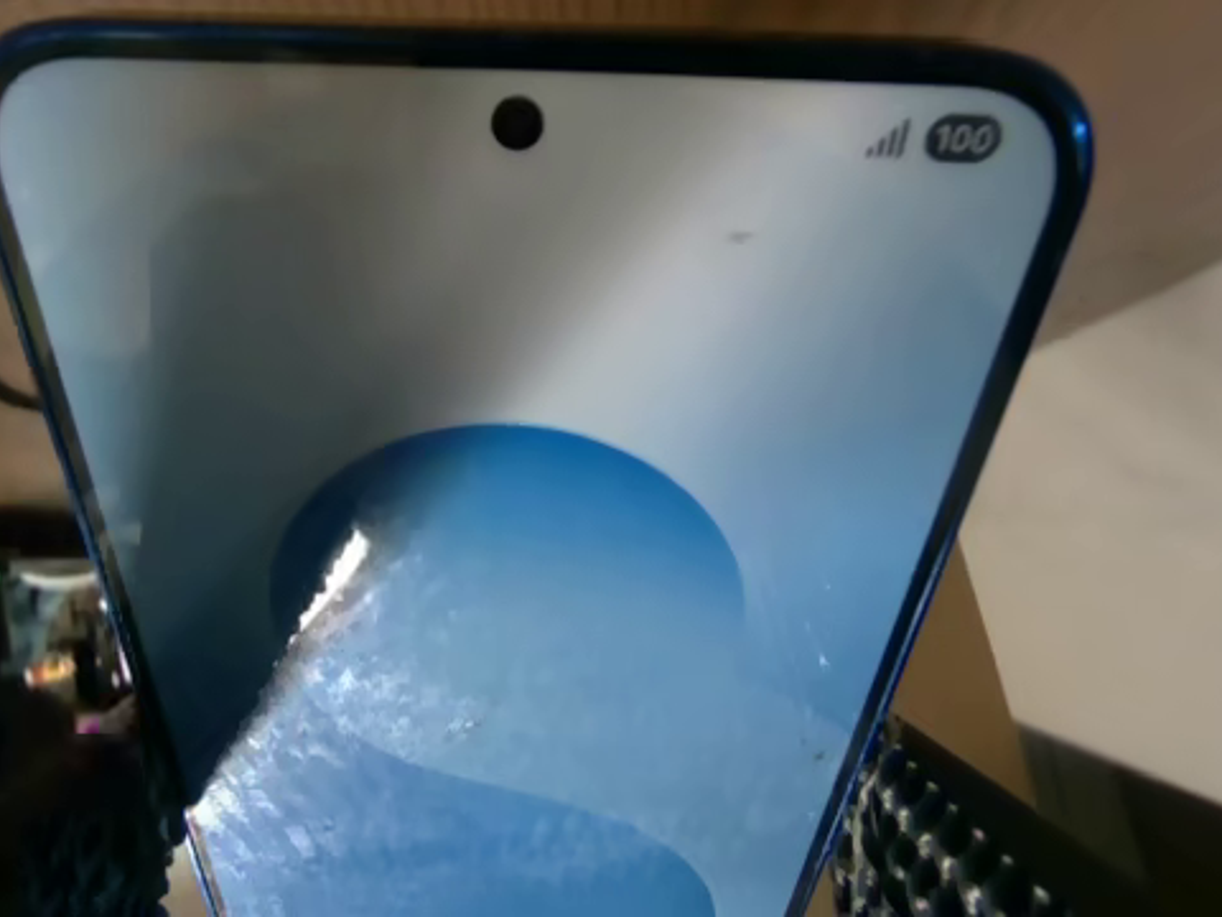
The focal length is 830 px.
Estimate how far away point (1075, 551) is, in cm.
69.1
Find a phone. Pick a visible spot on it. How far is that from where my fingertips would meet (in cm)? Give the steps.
Where the fingertips would meet: pixel (505, 752), depth ≈ 9.5 cm
Phone: pixel (533, 319), depth ≈ 6.6 cm
Ahead = object depth - fingertip depth = 6.6 - 9.5 = -2.9 cm
Right of the fingertips ≈ 0.3 cm
Down from the fingertips ≈ -4.5 cm
Distance = √(ahead² + right² + down²) = √((-2.9)² + 0.3² + (-4.5)²) = 5.4 cm
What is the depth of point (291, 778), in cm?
9.1
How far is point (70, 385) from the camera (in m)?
0.070
